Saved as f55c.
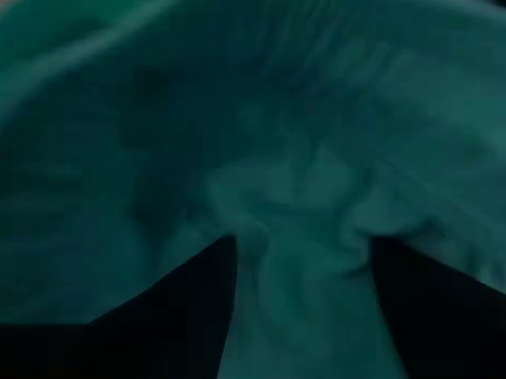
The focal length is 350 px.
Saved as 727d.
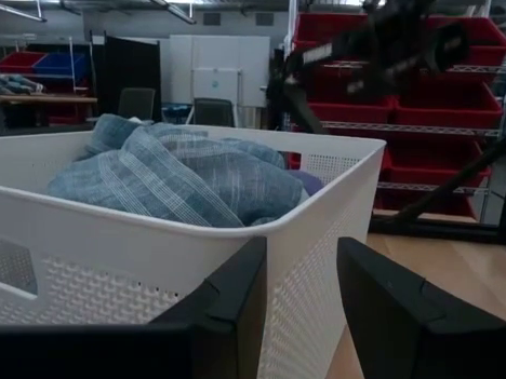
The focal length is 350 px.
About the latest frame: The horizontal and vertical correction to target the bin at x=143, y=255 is 6.0 cm left and 1.2 cm down.
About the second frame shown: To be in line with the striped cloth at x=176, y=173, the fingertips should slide 7.7 cm left.
